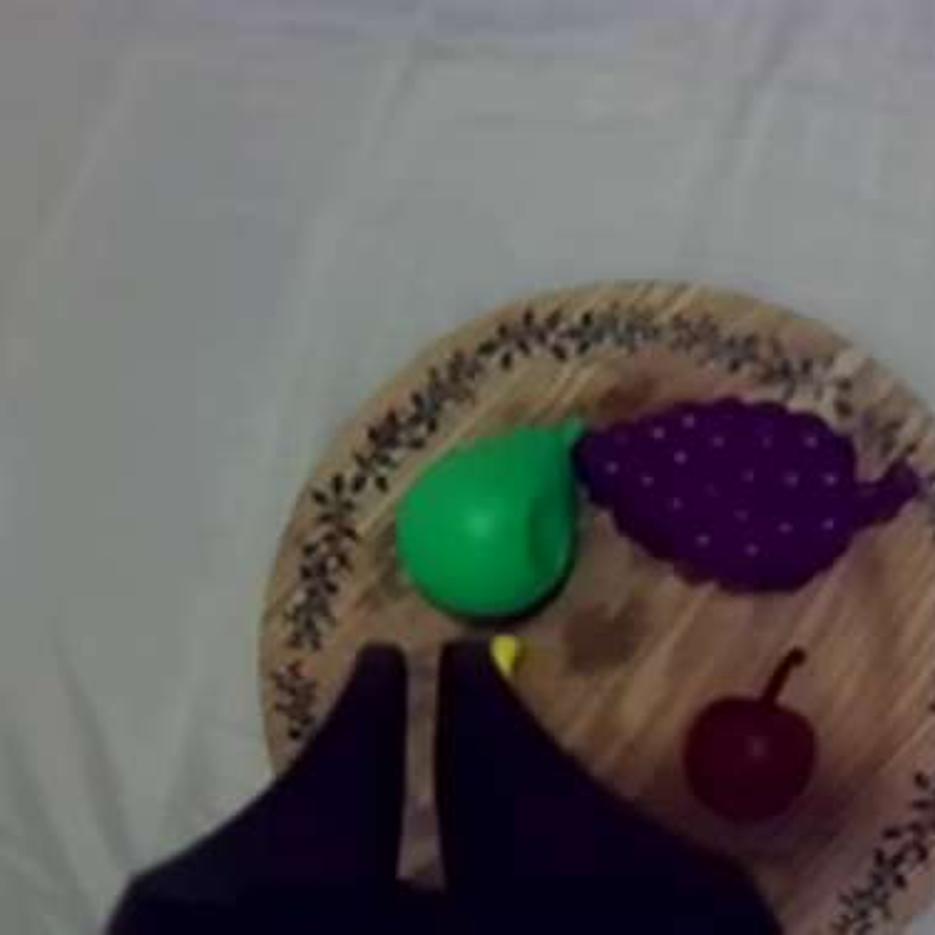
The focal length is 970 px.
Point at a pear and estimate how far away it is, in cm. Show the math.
Pixel: (488, 520)
Edges: (480, 620), (492, 437)
Span in pixels = √((492 − 480)² + (620 − 437)²) = 183 px
Real span ≈ 7.2 cm
Distance = focal length × real span / span in pixels = 970 × 7.2 / 183 = 38.2 cm
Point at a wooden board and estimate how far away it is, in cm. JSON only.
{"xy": [879, 647], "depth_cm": 34.9}
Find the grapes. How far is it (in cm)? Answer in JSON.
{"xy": [729, 493], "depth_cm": 34.0}
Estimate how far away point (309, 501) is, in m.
0.44
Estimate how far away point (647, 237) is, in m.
0.42
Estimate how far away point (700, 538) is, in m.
0.34
